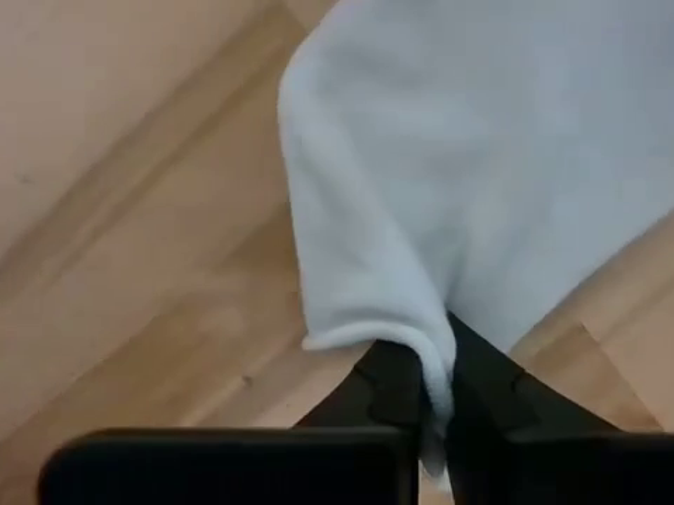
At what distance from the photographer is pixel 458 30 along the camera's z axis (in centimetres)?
8.6

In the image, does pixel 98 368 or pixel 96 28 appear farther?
pixel 98 368

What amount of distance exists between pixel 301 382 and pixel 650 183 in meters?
0.090

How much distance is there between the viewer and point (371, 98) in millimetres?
90

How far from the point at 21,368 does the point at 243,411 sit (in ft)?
0.165

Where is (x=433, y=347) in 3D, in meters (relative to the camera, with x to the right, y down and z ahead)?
(0.018, 0.018, 0.084)

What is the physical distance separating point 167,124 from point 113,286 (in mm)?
37

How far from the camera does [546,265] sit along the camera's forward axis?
9.8 cm

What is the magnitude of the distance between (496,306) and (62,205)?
0.093m

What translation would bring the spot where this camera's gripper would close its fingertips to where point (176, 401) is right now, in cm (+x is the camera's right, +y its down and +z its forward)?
(-5.8, 1.5, 0.1)

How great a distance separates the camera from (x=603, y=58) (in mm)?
87

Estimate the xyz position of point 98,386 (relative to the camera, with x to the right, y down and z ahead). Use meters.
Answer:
(-0.054, 0.031, 0.109)

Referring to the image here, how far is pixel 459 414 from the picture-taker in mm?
72

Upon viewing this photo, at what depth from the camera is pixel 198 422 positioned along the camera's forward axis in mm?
110

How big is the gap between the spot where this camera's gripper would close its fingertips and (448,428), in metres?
0.031

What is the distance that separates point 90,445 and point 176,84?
0.068 meters

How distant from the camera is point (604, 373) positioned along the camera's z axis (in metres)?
0.104

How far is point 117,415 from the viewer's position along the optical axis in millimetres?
111

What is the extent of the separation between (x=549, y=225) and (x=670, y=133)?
3.1 cm

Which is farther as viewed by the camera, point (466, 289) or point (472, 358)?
point (466, 289)

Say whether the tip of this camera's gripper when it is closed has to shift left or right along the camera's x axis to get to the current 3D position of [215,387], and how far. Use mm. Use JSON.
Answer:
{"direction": "left", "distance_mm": 48}

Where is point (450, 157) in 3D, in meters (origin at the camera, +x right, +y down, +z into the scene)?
(0.024, -0.020, 0.094)

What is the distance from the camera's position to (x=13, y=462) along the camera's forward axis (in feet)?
0.384
